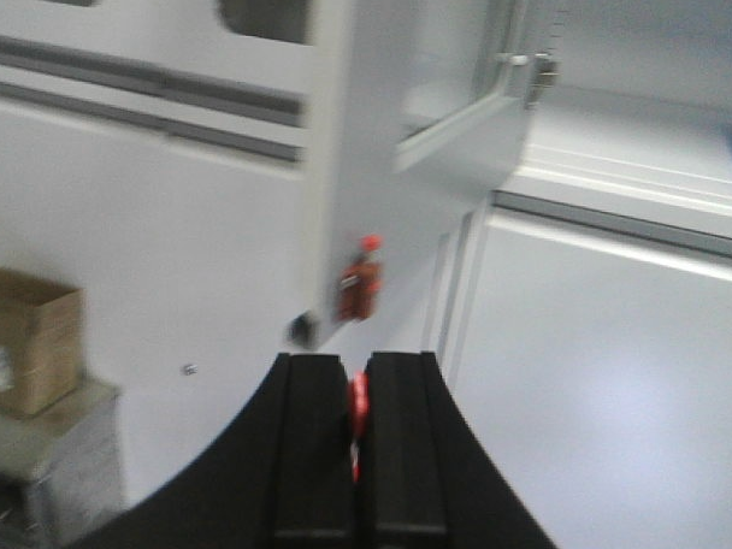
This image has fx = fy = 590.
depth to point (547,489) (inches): 34
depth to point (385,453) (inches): 3
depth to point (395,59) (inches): 13
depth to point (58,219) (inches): 40
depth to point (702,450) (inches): 29
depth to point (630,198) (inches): 25
